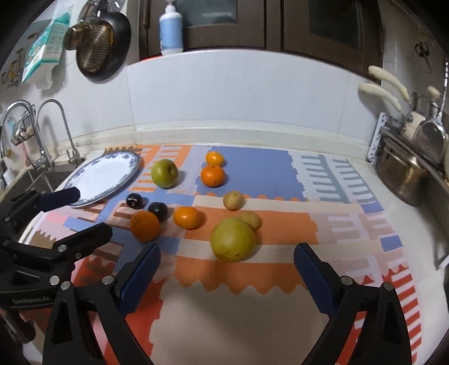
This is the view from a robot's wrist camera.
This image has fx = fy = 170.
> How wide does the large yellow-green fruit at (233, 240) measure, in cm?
4.9 cm
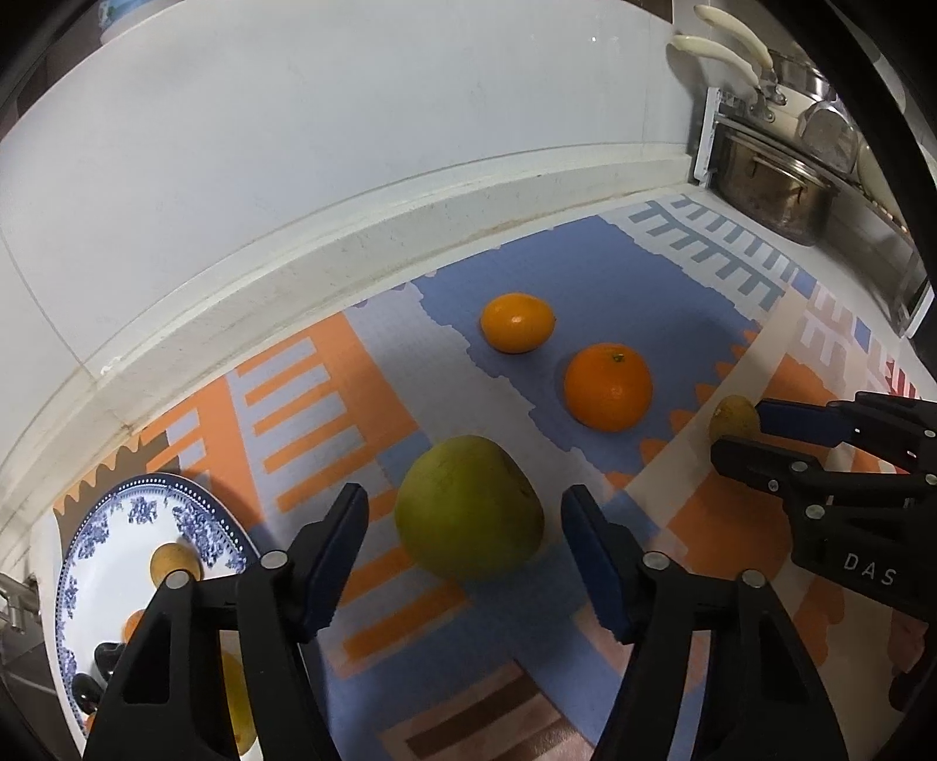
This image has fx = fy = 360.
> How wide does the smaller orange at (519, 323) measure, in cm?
3.8 cm
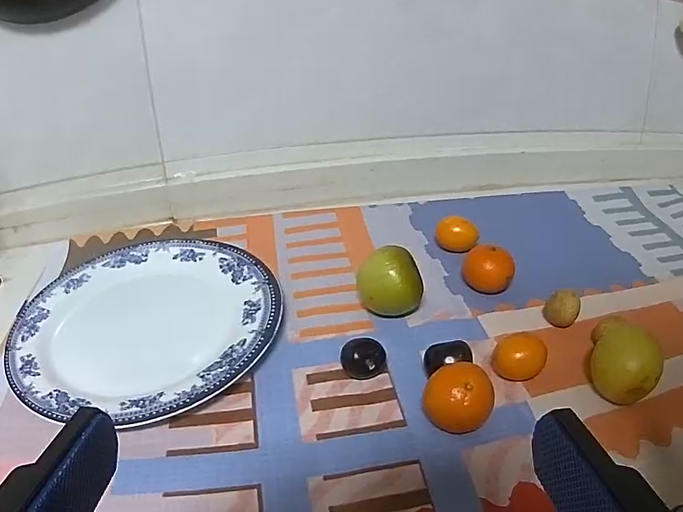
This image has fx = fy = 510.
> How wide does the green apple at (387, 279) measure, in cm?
4.5 cm
